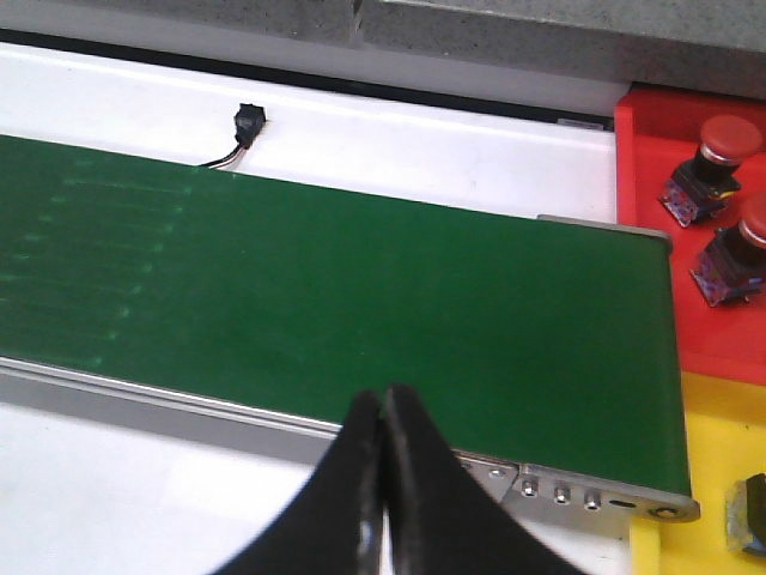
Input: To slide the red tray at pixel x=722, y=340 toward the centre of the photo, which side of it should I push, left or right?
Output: right
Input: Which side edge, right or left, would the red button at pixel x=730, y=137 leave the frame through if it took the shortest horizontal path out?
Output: right
